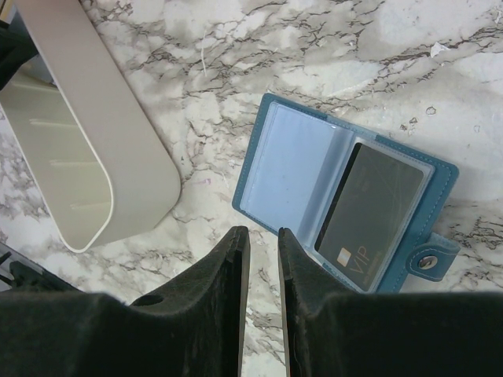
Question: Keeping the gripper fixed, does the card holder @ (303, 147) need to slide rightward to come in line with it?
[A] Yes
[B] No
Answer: B

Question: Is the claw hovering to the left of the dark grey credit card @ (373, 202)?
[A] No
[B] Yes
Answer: B

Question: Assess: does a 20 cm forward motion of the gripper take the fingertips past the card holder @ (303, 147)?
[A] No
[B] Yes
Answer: B

